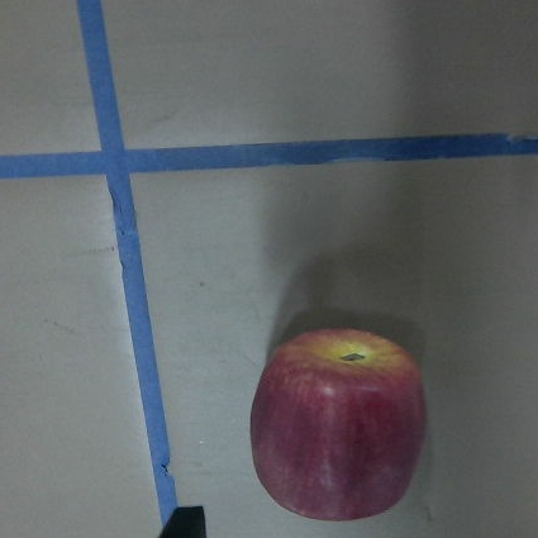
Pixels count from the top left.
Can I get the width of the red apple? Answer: 73 millimeters.
